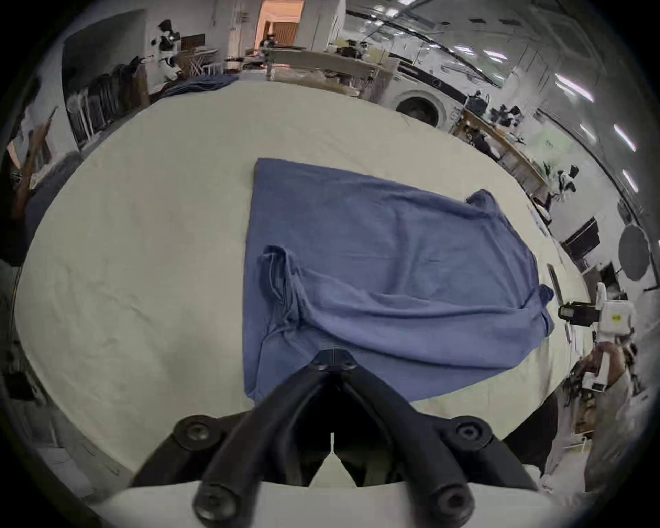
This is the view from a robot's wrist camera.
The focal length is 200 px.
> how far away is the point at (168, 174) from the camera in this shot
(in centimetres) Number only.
22.6
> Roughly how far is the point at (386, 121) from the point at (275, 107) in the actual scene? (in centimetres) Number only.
37.7
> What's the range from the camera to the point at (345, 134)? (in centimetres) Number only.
39.5
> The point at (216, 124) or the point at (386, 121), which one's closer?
point at (216, 124)
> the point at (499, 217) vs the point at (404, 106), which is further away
point at (404, 106)
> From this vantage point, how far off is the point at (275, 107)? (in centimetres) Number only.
40.7
